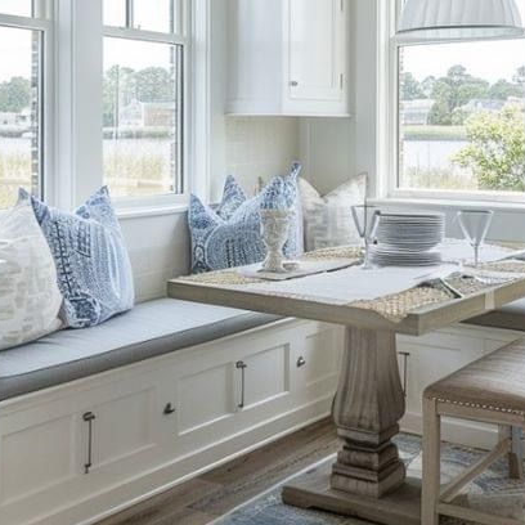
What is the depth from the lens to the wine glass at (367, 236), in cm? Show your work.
Edges: (360, 204), (372, 260)
Real span across the line of sight ~ 20.2 cm
Span in the image = sqrt((372 - 360)**2 + (260 - 204)**2) = 57 px
Focal length ~ 970 px
Distance = focal length * real span / span in the image = 970 * 20.2 / 57 = 343.8 cm
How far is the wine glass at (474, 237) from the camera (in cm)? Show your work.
Edges: (489, 209), (473, 263)
Real span across the line of sight ~ 19.3 cm
Span in the image = sqrt((489 - 473)**2 + (263 - 209)**2) = 56 px
Distance = focal length * real span / span in the image = 970 * 19.3 / 56 = 334.3 cm
